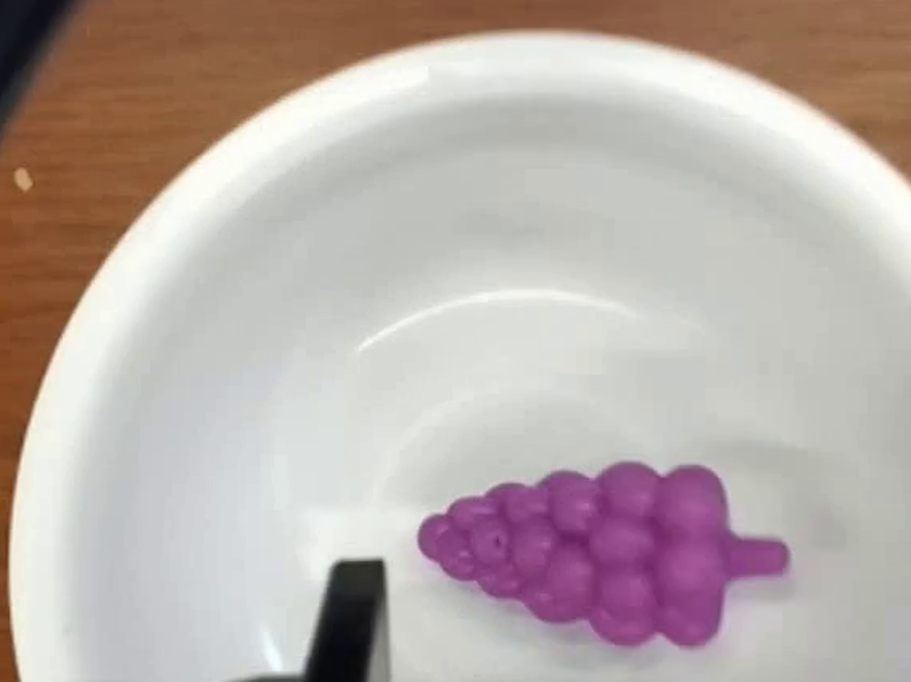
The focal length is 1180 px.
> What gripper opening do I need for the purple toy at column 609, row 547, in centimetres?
Approximately 4.2 centimetres.
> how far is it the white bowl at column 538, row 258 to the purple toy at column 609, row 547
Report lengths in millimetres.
About 72 millimetres, straight-line.
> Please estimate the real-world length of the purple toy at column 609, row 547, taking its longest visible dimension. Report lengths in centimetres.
Estimated 9.1 centimetres.
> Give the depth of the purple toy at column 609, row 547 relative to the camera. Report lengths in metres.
I'd say 0.284 metres.
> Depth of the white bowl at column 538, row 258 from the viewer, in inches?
Maybe 11.2 inches.
